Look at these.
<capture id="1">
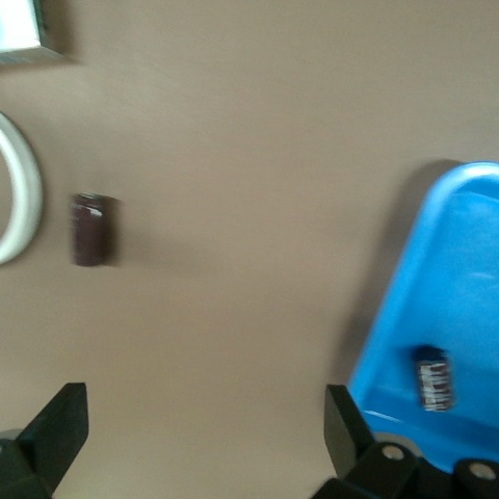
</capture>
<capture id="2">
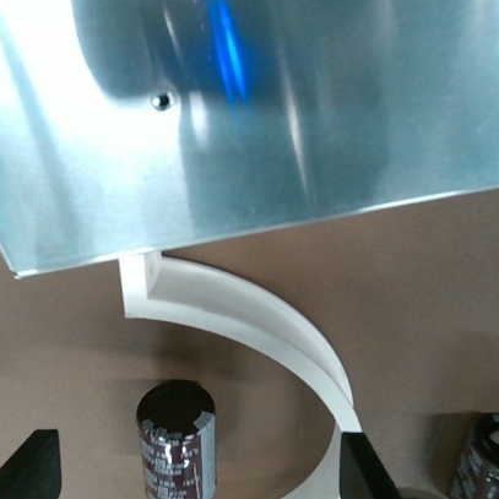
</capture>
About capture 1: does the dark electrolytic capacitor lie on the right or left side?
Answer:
right
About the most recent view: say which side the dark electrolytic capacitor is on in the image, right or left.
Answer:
left
